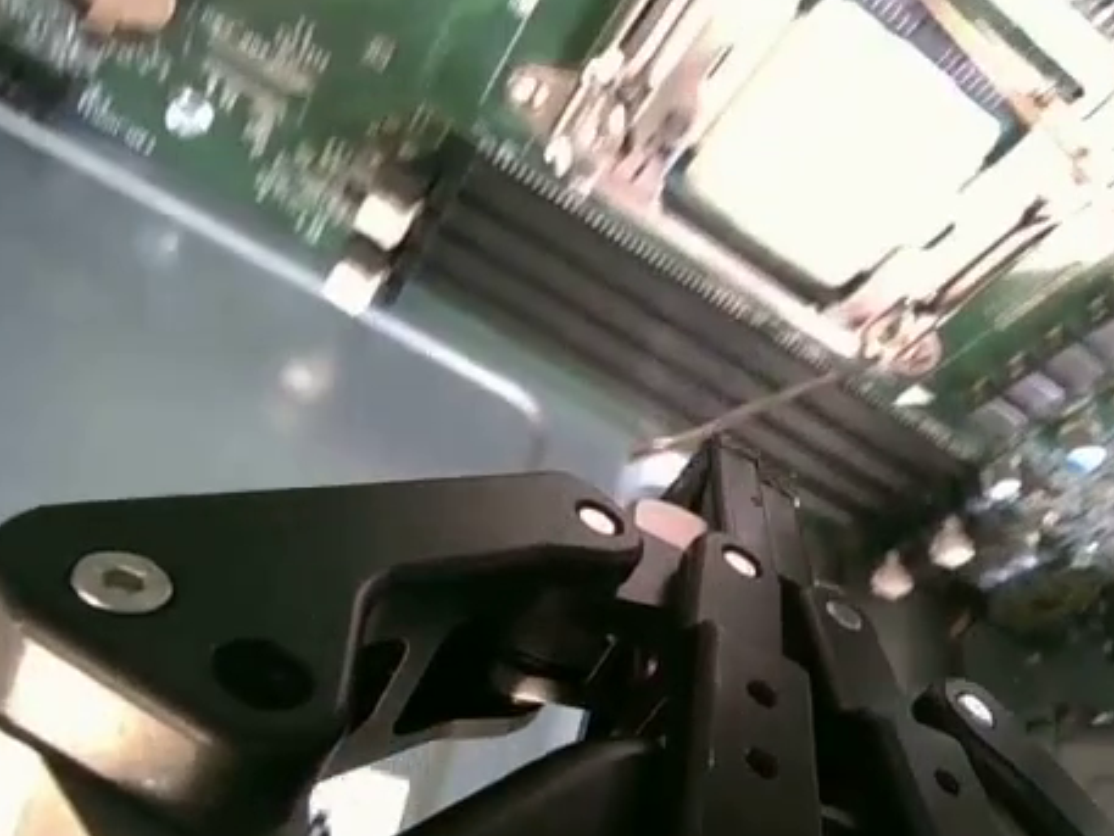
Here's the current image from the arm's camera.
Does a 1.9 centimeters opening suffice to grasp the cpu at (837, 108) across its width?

Nope.

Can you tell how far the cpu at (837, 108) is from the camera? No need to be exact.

The depth is 16 centimeters.

